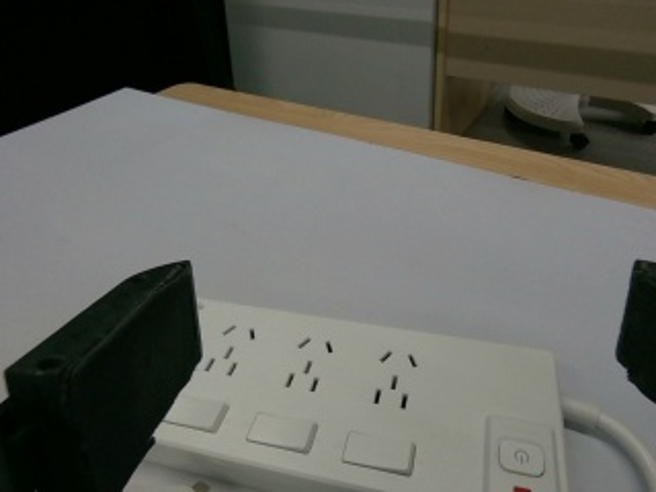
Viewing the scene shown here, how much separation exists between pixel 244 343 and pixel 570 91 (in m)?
1.342

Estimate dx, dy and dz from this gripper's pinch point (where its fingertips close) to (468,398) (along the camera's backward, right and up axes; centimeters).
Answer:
(-8.9, 4.6, -6.4)

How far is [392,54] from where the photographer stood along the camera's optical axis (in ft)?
4.708

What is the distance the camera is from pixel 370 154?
44.4 centimetres

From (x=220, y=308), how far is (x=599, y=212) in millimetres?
293

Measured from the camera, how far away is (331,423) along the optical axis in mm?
199

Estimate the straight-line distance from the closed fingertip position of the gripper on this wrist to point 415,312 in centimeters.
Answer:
17.2

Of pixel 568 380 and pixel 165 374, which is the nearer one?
pixel 165 374

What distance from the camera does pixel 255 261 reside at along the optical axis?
0.331 metres

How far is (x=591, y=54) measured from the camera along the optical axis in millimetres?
1148

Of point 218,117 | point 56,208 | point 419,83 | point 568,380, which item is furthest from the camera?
point 419,83

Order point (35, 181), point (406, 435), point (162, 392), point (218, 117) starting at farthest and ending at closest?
point (218, 117) → point (35, 181) → point (406, 435) → point (162, 392)

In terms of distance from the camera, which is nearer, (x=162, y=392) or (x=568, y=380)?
(x=162, y=392)

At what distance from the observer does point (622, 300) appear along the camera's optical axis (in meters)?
0.263

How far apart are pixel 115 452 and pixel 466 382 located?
172 mm

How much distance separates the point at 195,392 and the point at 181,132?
1.250ft

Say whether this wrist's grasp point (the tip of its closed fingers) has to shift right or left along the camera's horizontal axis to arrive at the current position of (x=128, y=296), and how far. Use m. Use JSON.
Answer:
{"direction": "left", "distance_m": 0.053}

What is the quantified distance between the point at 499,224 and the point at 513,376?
158mm

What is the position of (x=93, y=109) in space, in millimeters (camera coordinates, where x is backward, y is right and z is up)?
(-613, -307, 180)

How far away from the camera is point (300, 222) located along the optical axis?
36.3cm

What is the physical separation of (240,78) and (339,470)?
1.844 meters

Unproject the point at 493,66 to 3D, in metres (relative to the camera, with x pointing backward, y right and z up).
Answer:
(-1.314, 0.504, 0.548)

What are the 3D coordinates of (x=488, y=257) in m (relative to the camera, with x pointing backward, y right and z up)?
(-0.307, 0.114, -0.008)

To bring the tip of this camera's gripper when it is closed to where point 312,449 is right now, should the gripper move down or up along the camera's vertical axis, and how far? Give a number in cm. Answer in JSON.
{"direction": "down", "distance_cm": 8.1}

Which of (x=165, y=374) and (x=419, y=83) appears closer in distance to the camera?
(x=165, y=374)

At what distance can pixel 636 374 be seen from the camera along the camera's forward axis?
0.266 ft

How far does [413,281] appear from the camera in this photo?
29.6 cm
